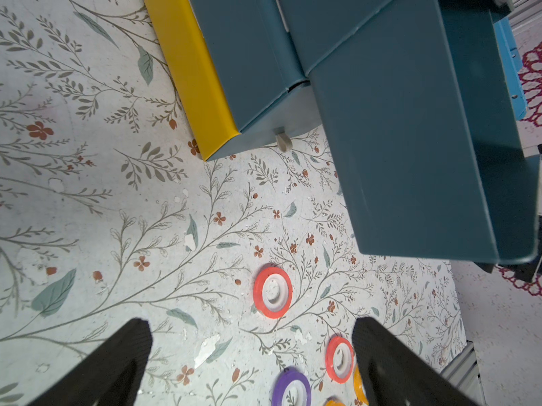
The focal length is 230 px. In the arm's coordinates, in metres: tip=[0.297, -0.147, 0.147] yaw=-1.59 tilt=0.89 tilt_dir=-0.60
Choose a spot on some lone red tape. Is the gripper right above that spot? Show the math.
Lone red tape: pixel (272, 291)
Spot straight below the gripper: (170, 291)
Offset right in the picture ≈ 0.118 m
Offset up in the picture ≈ -0.009 m
Picture right, in the arm's axes = (cos(yaw), sin(yaw)) = (cos(-1.59), sin(-1.59)) = (-0.019, -1.000)
Picture up, in the arm's axes = (-sin(yaw), cos(yaw)) = (1.000, -0.019)
Move = offset right · picture right + offset up · picture up = 0.118 · (-0.019, -1.000) + (-0.009) · (1.000, -0.019) = (-0.011, -0.118) m
New position = tip + move = (0.297, -0.147) + (-0.011, -0.118) = (0.286, -0.265) m
Length of the move = √((-0.011)² + (-0.118)²) = 0.119 m
Lined up (within 0.02 m)? 0.119 ≥ 0.02, so no
